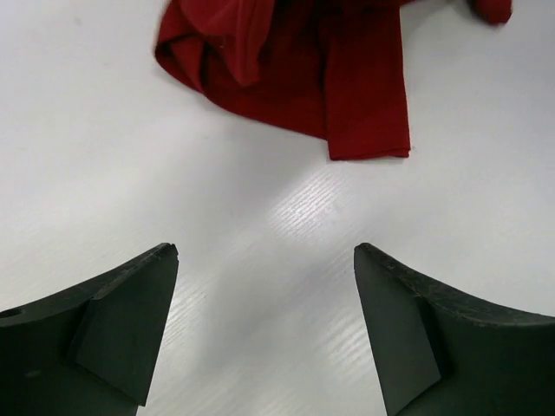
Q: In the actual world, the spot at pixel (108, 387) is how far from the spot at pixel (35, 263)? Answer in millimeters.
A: 188 millimeters
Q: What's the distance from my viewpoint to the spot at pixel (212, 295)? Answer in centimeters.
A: 23.9 centimeters
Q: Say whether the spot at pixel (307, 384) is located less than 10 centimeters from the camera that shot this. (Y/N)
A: N
